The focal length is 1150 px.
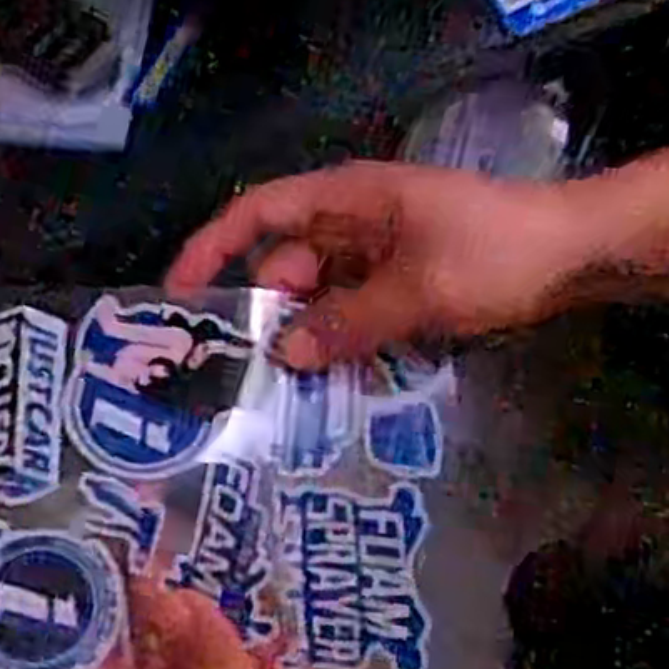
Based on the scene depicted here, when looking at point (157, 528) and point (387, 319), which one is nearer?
point (157, 528)

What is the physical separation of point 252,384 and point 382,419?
0.171 ft

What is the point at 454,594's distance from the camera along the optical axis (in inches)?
17.23

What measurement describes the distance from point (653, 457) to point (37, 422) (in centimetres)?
22.8

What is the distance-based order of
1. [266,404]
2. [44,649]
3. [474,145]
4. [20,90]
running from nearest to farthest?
1. [44,649]
2. [266,404]
3. [20,90]
4. [474,145]

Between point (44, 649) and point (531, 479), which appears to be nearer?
point (44, 649)

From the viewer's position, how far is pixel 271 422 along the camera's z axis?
41.9cm

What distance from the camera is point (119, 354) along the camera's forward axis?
41.3cm

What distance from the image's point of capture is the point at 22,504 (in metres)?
0.383

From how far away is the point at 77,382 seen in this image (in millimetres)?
406

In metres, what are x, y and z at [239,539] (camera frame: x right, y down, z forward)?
(-0.034, 0.073, 0.409)

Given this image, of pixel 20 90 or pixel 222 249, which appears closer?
pixel 222 249

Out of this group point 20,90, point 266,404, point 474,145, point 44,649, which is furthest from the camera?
point 474,145

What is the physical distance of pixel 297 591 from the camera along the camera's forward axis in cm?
41.7

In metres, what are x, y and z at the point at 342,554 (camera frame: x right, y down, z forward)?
(0.003, 0.081, 0.426)

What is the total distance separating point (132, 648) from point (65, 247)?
0.479 metres

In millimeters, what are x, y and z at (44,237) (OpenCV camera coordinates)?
(-209, -69, 811)

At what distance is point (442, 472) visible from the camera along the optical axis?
43.9cm

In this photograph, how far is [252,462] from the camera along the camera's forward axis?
0.414 metres

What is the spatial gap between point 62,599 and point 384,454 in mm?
129

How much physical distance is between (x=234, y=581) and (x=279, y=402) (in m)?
0.065

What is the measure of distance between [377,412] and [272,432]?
42 millimetres

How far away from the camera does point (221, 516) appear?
408mm
